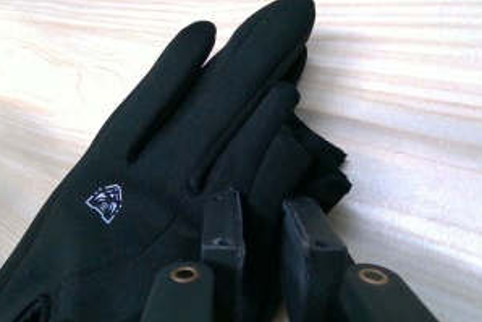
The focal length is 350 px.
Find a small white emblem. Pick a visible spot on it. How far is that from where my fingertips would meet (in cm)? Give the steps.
Where the fingertips would meet: pixel (250, 219), depth ≈ 11.2 cm
Small white emblem: pixel (105, 201), depth ≈ 12.7 cm
Ahead = object depth - fingertip depth = 12.7 - 11.2 = 1.5 cm
Right of the fingertips ≈ -5.1 cm
Down from the fingertips ≈ -0.5 cm
Distance = √(ahead² + right² + down²) = √(1.5² + (-5.1)² + (-0.5)²) = 5.3 cm
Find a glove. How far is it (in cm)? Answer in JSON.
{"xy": [201, 136], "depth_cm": 11.7}
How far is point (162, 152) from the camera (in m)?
0.124
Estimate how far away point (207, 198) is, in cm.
10.4
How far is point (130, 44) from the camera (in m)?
0.206
